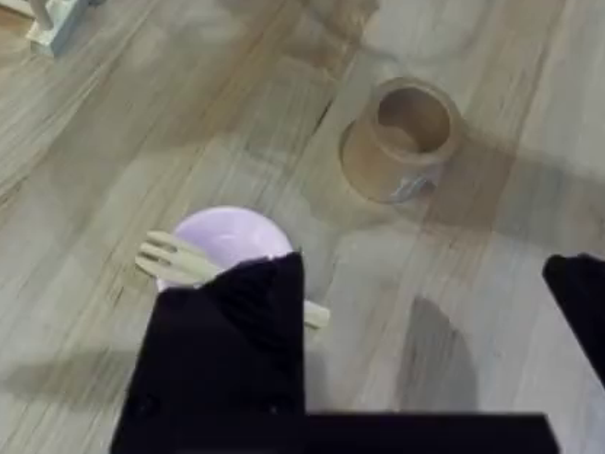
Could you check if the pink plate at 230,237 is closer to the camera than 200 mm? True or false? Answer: False.
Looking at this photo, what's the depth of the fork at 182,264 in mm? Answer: 292
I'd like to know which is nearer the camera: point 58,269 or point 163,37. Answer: point 58,269
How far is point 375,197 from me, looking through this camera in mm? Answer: 341
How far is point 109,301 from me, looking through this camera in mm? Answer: 296
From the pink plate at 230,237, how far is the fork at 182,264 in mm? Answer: 36
